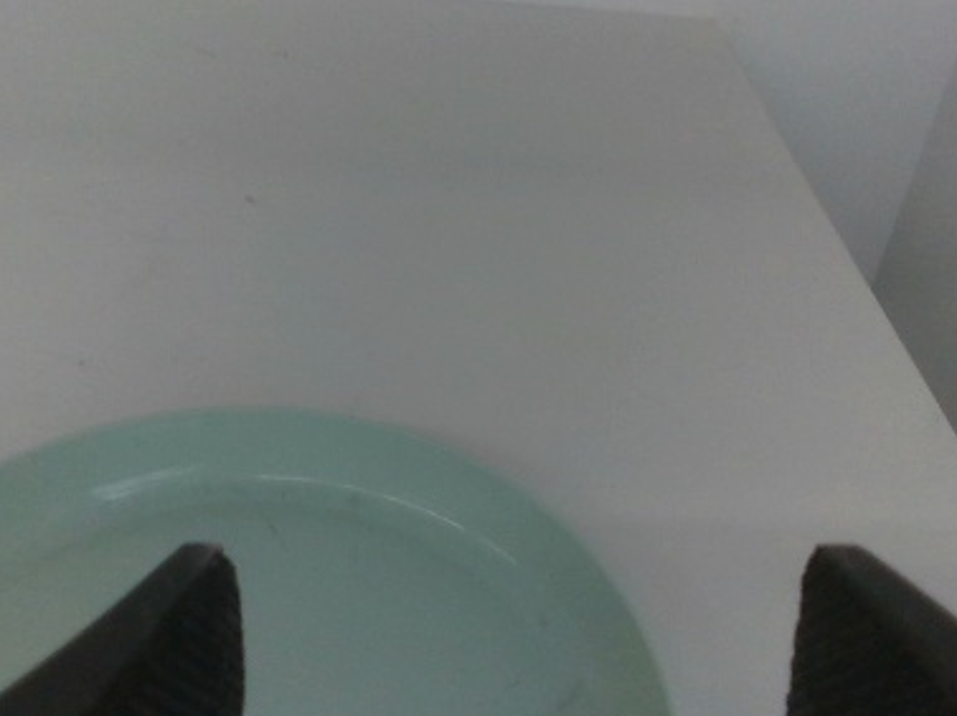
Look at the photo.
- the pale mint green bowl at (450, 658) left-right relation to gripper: left
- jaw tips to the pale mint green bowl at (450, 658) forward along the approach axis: 0.12 metres
